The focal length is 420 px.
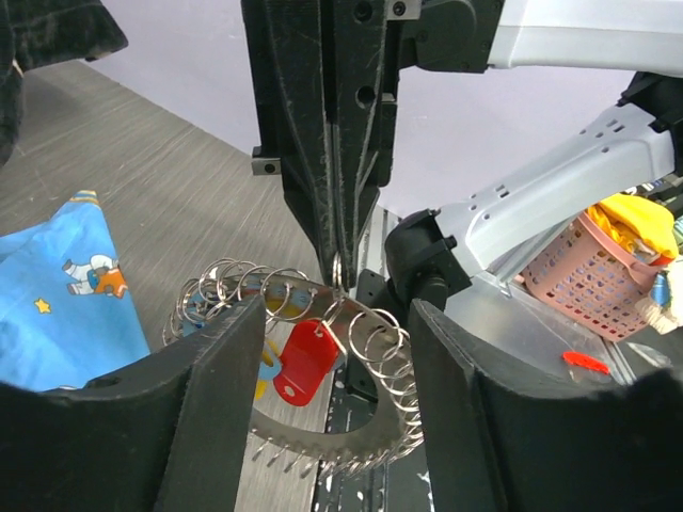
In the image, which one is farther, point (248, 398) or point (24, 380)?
point (24, 380)

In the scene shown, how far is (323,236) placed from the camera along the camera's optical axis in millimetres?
176

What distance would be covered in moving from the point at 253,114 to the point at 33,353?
1.628ft

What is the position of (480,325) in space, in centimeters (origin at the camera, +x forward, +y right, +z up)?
(62.3, 20.8, -10.2)

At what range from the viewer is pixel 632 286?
72.8 centimetres

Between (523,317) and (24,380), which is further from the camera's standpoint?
(523,317)

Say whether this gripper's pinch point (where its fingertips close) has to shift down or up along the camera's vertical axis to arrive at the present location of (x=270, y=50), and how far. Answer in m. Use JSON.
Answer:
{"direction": "up", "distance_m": 0.101}

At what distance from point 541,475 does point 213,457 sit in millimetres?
59

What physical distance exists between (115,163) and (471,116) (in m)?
0.50

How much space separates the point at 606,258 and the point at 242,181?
612mm

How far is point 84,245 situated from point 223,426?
34.2cm

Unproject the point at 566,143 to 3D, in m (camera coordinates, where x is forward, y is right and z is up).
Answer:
(0.372, 0.201, 0.102)

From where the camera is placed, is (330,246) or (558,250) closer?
(330,246)

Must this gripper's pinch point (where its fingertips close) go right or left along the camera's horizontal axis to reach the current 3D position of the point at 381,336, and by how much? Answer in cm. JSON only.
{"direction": "right", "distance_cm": 1.9}

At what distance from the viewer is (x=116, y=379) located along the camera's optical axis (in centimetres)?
7.4

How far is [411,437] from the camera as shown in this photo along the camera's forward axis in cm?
19.9

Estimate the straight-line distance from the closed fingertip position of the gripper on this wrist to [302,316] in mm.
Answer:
27

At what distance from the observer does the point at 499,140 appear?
661 millimetres

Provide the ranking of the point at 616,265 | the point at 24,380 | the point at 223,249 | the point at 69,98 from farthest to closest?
the point at 616,265
the point at 69,98
the point at 223,249
the point at 24,380

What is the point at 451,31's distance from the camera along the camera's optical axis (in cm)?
24.5

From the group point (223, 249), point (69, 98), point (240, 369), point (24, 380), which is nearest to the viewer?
point (240, 369)

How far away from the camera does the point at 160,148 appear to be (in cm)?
55.1

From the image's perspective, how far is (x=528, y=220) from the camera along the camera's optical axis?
1.227ft

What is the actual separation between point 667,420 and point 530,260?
2.579 ft

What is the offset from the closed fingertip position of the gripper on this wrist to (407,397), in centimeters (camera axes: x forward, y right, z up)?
(3.9, 3.2, -4.6)

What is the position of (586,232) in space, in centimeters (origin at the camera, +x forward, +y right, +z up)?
(71.4, 42.1, 4.4)

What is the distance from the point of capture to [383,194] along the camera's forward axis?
0.75 metres
